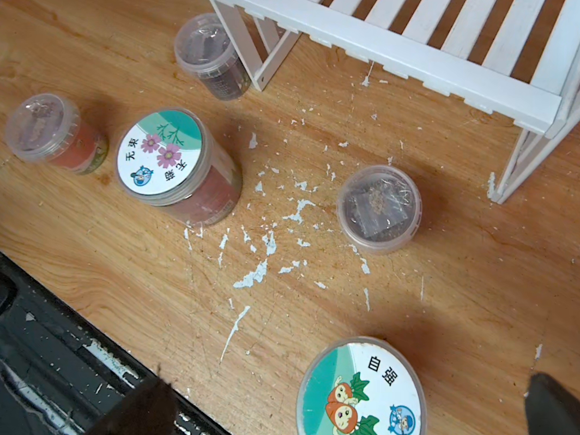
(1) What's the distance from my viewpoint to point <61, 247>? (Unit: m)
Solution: About 0.44 m.
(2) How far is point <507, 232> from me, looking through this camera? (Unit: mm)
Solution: About 317 mm.
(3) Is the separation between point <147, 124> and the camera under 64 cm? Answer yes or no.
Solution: Yes.
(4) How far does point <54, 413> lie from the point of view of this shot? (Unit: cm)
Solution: About 39 cm.
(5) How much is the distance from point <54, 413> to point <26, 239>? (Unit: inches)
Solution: About 7 in.
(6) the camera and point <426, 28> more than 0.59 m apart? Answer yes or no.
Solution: No.
